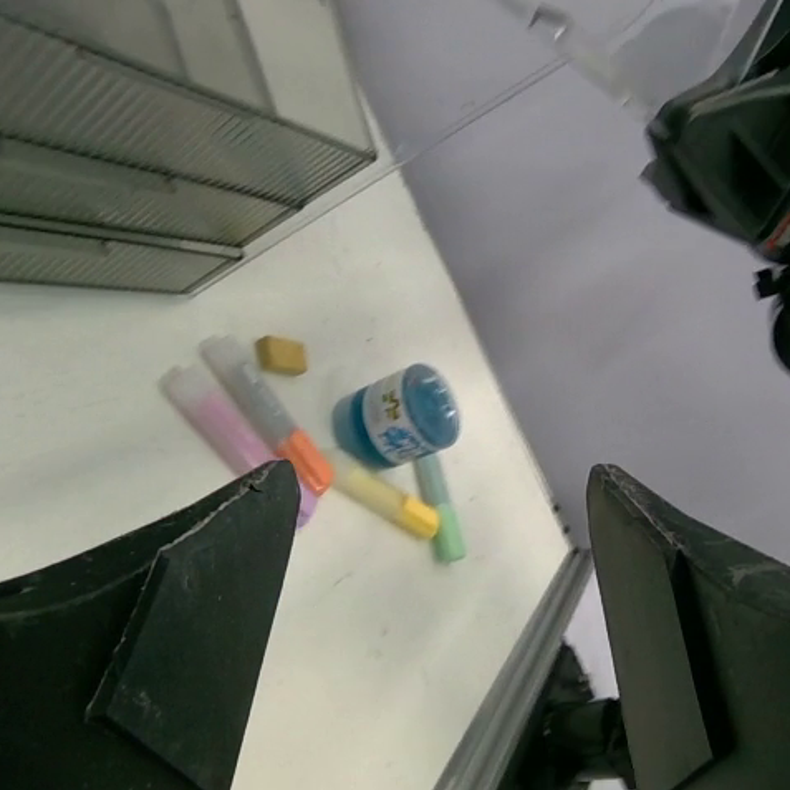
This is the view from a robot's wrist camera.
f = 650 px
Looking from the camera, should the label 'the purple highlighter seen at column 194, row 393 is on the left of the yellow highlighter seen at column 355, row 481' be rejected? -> No
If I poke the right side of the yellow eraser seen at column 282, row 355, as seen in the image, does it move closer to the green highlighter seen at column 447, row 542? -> No
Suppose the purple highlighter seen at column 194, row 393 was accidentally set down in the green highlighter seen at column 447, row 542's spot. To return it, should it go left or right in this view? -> Left
